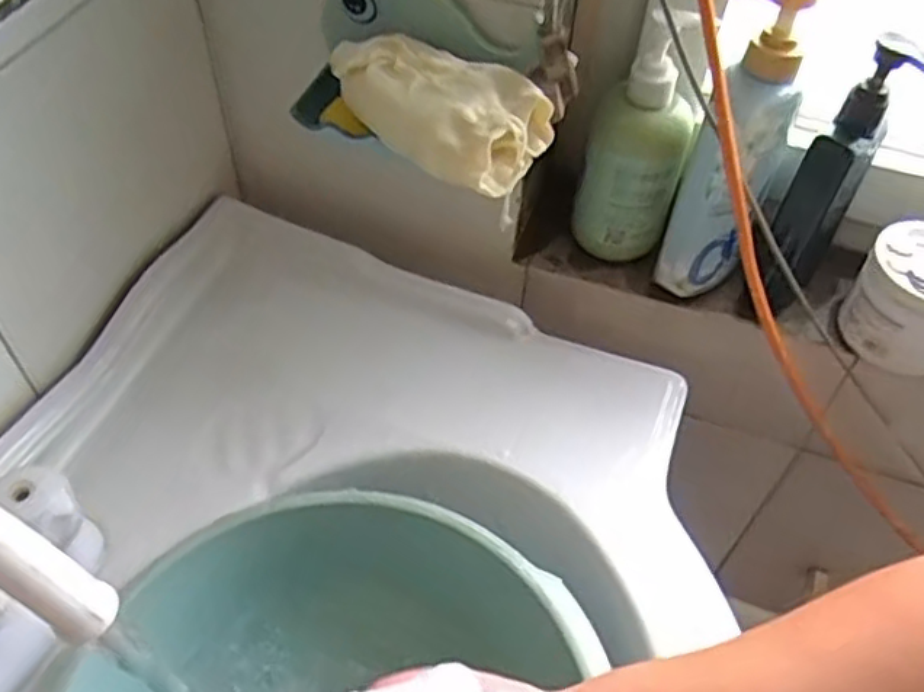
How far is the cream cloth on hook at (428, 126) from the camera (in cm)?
46.9
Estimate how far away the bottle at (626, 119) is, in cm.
57.4
